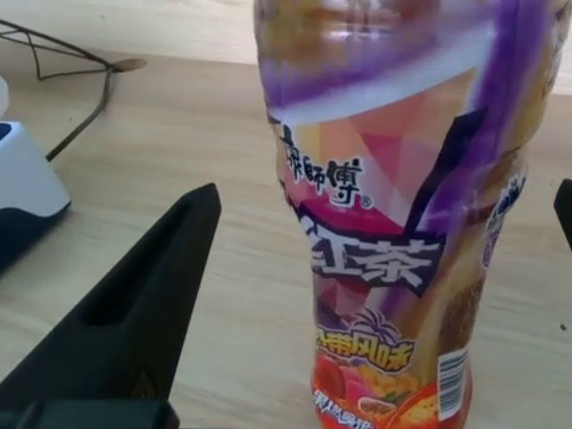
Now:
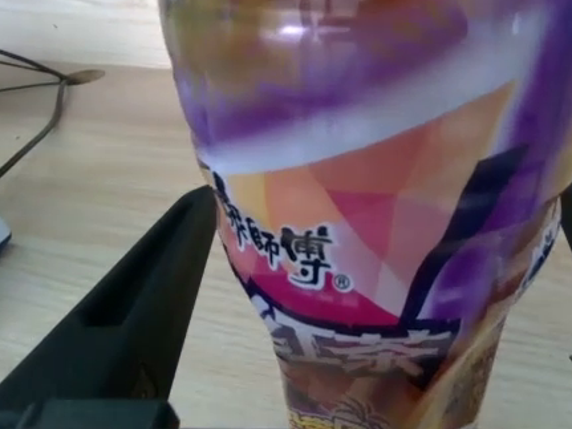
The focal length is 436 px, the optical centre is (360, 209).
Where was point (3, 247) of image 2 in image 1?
[64, 212]
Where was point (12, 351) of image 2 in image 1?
[74, 298]
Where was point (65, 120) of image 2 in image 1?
[112, 104]
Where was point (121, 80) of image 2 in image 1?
[161, 69]
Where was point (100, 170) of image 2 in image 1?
[144, 150]
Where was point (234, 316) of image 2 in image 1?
[264, 279]
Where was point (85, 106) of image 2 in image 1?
[130, 92]
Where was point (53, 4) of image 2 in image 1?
out of view
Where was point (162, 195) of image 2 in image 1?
[200, 174]
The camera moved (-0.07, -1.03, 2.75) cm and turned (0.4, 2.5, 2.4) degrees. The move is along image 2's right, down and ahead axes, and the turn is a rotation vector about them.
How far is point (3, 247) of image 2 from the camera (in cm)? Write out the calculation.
In image 1: (64, 212)
Lens distortion: small
Corrected for the turn = (64, 212) rotated by (-0.4, -2.5, -2.4) degrees = (36, 228)
Parallax in x = 36 - 3 = 33 px
Pixels from centre = 36 - 360 = -324 px
Depth = (focal length · move right - pixels from centre · move ahead) / parallax = (436 · (-0.07) - (-324) · 2.75) / 33 = (-30.52 - (-891)) / 33 = 860.48 / 33 = 26.1 cm
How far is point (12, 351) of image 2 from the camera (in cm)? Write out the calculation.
In image 1: (74, 298)
Lens distortion: small
Corrected for the turn = (74, 298) rotated by (-0.4, -2.5, -2.4) degrees = (50, 317)
Parallax in x = 50 - 12 = 38 px
Pixels from centre = 50 - 360 = -310 px
Depth = (focal length · move right - pixels from centre · move ahead) / parallax = (436 · (-0.07) - (-310) · 2.75) / 38 = (-30.52 - (-852.5)) / 38 = 821.98 / 38 = 21.6 cm
